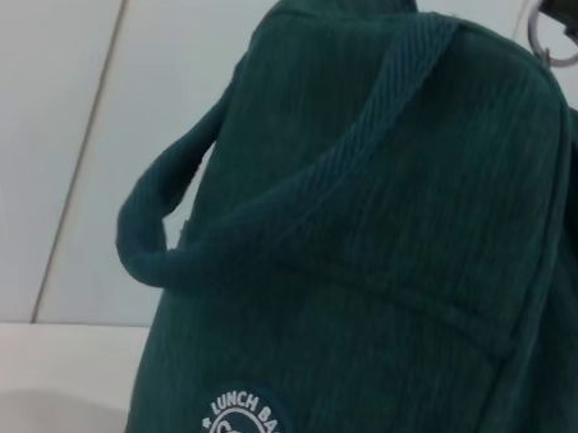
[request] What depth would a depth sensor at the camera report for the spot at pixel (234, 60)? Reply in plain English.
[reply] Somewhere near 0.501 meters.
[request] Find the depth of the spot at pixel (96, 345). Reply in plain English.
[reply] The depth is 0.468 meters.
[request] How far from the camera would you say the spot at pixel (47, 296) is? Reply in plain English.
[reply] It's roughly 0.468 meters from the lens.
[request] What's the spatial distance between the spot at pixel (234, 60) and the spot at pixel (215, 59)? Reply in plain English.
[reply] About 0.015 meters.
